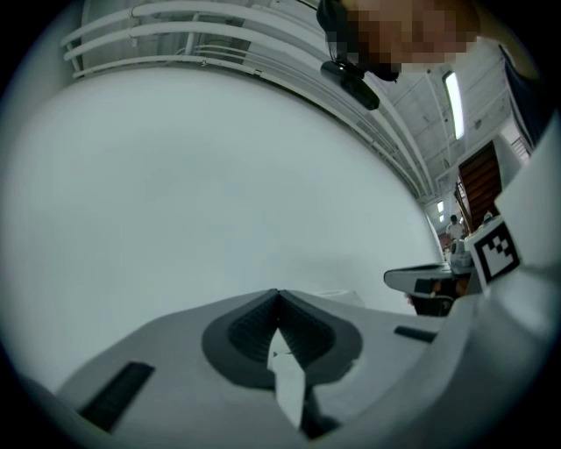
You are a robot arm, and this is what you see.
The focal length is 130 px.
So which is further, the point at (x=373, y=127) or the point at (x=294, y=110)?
the point at (x=373, y=127)
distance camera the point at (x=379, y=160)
49.9 in
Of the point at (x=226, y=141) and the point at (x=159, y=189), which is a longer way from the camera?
the point at (x=226, y=141)
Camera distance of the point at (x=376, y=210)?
21.8 in
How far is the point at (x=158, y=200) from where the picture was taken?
7.2 in
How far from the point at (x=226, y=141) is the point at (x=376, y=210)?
26.5 in
